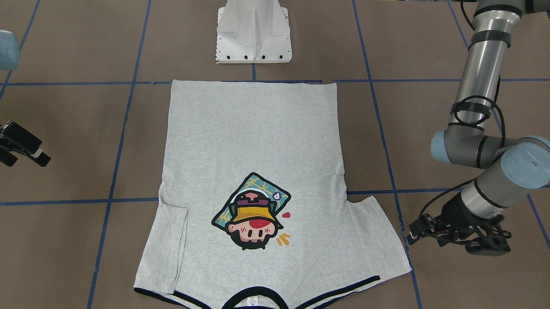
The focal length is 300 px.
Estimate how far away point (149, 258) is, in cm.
72.7
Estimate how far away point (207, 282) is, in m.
0.730
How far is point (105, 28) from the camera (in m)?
1.071
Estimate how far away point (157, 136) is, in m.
0.895
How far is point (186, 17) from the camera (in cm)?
111.4
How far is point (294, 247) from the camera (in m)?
0.779
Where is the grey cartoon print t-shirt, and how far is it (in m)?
(254, 209), 0.811 m
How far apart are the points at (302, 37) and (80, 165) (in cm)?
83.9
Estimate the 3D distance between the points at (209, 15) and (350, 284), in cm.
103.0
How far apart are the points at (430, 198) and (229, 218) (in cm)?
57.1
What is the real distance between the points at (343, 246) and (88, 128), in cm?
81.9
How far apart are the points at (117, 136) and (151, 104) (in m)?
0.143
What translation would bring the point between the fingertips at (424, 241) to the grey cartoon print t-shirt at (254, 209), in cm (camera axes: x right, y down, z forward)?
-42.6, -6.6, 7.6
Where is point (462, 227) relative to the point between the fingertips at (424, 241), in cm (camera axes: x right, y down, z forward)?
2.1, -6.4, -11.8
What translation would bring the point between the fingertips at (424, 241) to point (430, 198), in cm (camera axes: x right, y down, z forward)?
7.4, -9.0, 11.4
